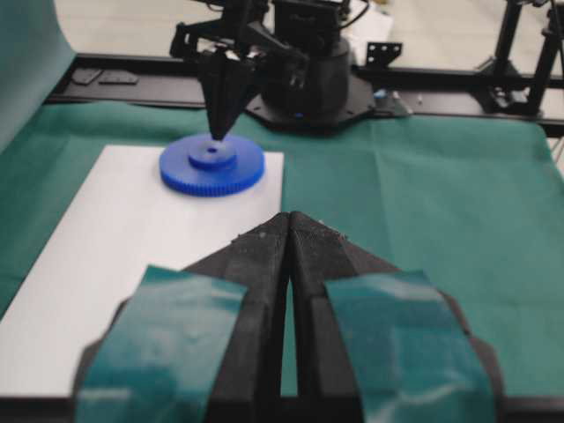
- Is the small gear at (212,164) nearer to the camera than the spot at (507,285), or the other way round?
1) the spot at (507,285)
2) the small gear at (212,164)
- 1
- Estimate the camera's range to the spot at (437,115).
1) 241.3 cm
2) 79.3 cm
3) 138.4 cm
- 2
- Pick the nearer of the spot at (518,229) and the spot at (181,142).
1) the spot at (181,142)
2) the spot at (518,229)
- 2
- Measured from the camera, is the spot at (410,346) farther than the spot at (538,359)?
1) Yes
2) No
- 2
- In this picture, how far from the camera is the spot at (494,136)?
1) 34.5 cm
2) 16.3 cm
3) 72.7 cm
4) 153.4 cm
- 3
- how far the spot at (518,229) from the small gear at (212,164)
1) 32.7 cm
2) 60.1 cm
3) 17.7 cm
- 1
